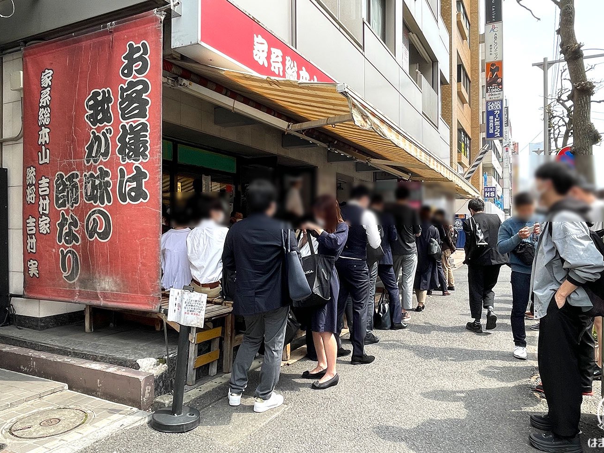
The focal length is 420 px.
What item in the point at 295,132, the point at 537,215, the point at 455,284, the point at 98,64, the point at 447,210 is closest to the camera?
the point at 537,215

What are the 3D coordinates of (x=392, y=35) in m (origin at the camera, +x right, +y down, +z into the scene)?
(2.48, -5.22, 11.41)

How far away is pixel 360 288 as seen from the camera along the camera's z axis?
15.3ft

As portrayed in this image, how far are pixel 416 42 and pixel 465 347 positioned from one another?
1226 cm

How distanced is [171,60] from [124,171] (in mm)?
1339

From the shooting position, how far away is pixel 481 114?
103 feet

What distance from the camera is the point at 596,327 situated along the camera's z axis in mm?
4236

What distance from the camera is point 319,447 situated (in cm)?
305

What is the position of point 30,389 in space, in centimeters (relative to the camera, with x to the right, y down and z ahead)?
(-246, 148, 389)

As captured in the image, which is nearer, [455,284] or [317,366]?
[317,366]

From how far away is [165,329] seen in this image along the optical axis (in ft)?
12.8

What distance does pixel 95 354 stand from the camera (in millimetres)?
3973

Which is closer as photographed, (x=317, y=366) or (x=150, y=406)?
(x=150, y=406)

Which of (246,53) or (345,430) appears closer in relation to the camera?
(345,430)

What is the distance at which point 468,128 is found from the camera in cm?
2722

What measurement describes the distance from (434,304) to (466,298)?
45.8 inches

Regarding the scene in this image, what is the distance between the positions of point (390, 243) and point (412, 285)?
1057 millimetres

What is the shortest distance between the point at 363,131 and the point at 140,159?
3.19 metres

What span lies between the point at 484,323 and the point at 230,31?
575 cm

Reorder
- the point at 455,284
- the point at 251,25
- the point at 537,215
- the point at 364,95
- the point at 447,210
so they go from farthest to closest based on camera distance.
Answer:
the point at 455,284, the point at 364,95, the point at 251,25, the point at 447,210, the point at 537,215

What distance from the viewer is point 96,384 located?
383cm

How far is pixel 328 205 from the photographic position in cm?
215

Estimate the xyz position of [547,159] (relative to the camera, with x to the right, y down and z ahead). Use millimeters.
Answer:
(757, -207, 1275)
